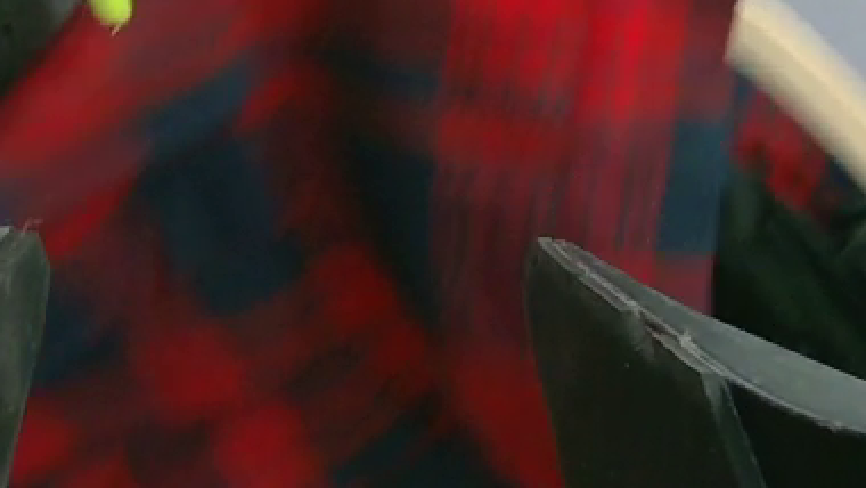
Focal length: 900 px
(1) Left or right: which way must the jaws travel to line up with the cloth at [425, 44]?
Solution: right
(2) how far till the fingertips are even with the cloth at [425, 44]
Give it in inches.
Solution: about 3.8 in
